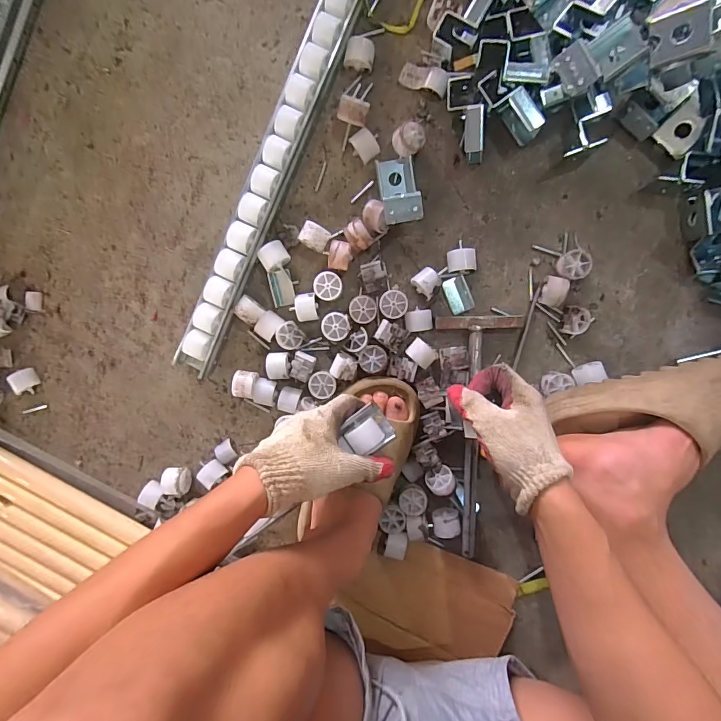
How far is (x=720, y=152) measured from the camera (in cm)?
43.6

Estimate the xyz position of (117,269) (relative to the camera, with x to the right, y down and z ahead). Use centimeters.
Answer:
(-32.4, -12.2, 55.6)

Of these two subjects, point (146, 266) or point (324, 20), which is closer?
point (324, 20)

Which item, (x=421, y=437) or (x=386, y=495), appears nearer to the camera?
(x=386, y=495)

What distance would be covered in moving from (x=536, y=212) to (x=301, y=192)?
0.293 metres

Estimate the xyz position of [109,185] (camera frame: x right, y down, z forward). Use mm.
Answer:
(-328, -228, 545)

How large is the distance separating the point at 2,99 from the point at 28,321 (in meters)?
0.283

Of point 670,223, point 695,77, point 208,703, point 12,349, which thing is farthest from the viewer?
point 12,349

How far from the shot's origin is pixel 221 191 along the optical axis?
534 mm

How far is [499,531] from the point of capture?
546 mm

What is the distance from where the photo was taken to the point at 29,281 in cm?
56.5

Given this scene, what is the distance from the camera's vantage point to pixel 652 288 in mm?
505

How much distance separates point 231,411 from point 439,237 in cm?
35.6

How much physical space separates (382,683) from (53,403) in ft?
1.809

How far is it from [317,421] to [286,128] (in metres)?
0.341

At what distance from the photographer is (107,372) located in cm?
57.2

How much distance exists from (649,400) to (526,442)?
176 millimetres

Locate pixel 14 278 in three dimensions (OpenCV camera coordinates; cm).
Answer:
(-46.8, -11.1, 56.6)

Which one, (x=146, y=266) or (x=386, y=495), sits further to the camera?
(x=146, y=266)

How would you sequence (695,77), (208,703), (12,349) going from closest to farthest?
(208,703), (695,77), (12,349)

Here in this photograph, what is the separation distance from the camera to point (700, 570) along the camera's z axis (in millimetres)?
527

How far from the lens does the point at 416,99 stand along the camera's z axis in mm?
507

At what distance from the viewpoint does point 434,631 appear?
0.537 m
